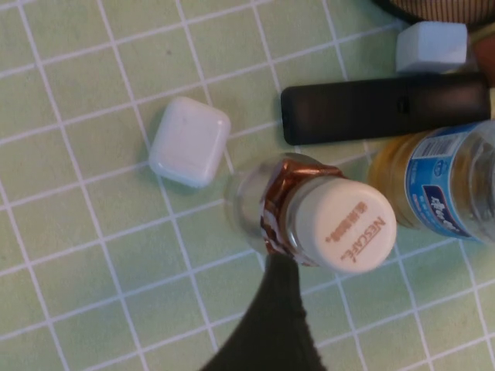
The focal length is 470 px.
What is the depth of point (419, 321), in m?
0.334
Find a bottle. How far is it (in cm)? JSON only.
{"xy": [434, 175], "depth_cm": 23.7}
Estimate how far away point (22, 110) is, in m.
0.300
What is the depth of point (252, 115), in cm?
31.5
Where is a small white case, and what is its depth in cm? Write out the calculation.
Pixel: (186, 152)
Edge pixels: (175, 181), (204, 104)
Size in pixels = sqrt((204 - 175)**2 + (181 - 104)**2) = 82 px
Real size ~ 5.2 cm
Depth = focal length * real size / size in pixels = 470 * 5.2 / 82 = 29.8 cm
